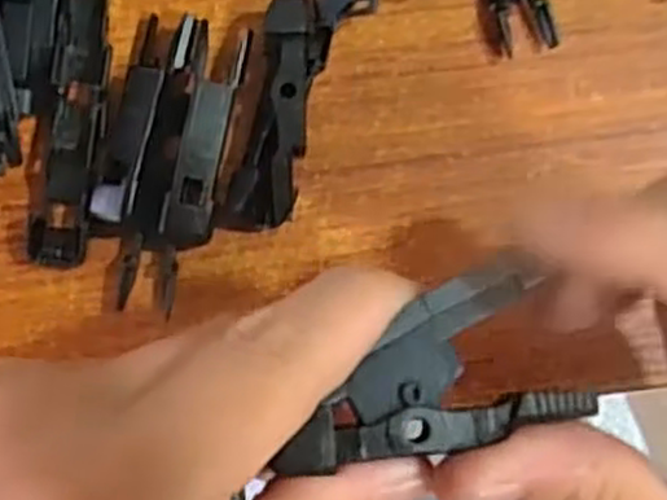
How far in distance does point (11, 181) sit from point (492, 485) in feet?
0.473

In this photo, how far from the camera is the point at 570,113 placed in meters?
0.250

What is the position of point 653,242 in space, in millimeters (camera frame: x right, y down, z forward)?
(46, -1, 139)

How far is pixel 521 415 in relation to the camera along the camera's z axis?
162mm

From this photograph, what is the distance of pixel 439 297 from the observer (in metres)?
0.161

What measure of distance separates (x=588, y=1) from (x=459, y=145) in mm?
52

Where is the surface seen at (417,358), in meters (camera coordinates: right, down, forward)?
(0.014, 0.019, 0.165)

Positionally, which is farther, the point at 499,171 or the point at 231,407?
the point at 499,171

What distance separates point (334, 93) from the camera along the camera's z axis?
0.801 ft

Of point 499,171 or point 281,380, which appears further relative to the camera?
point 499,171

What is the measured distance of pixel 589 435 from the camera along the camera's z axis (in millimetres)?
159

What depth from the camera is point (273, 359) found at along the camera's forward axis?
5.54 inches

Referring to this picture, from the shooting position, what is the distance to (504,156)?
0.247m

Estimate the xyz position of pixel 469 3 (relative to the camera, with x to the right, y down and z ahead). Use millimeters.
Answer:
(36, -65, 249)

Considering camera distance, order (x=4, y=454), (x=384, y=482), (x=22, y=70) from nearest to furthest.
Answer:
1. (x=4, y=454)
2. (x=384, y=482)
3. (x=22, y=70)

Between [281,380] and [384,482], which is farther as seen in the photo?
[384,482]

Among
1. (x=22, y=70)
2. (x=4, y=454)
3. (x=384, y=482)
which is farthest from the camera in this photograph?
(x=22, y=70)

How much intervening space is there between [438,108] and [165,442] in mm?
144

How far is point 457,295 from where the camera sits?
0.162 meters

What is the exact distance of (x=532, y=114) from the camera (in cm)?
24.8
